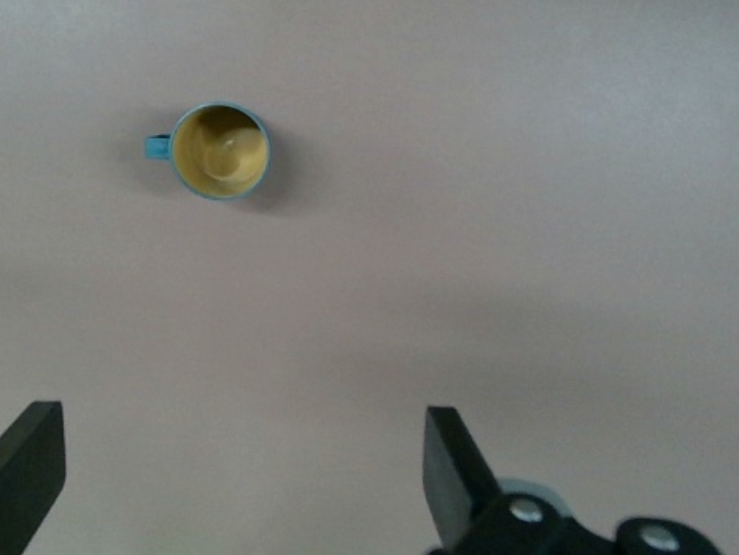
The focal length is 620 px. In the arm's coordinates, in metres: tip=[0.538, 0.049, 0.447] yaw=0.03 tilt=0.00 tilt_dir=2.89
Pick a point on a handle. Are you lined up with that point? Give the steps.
Handle: at (156, 145)
Going straight down, the gripper lands at: (275, 202)
Gap right in the picture ~ -0.097 m
Gap up in the picture ~ 0.061 m
Picture right, in the arm's axes = (cos(yaw), sin(yaw)) = (cos(0.03), sin(0.03)) = (1.000, 0.030)
Picture up, in the arm's axes = (-sin(yaw), cos(yaw)) = (-0.030, 1.000)
Move = gap right * picture right + gap up * picture up = -0.097 * (1.000, 0.030) + 0.061 * (-0.030, 1.000) = (-0.099, 0.058) m
Goal = tip + move = (0.538, 0.049) + (-0.099, 0.058) = (0.439, 0.107) m
Length of the move = sqrt((-0.099)**2 + 0.058**2) = 0.115 m
Lined up (within 0.02 m)? 0.115 >= 0.02, so no
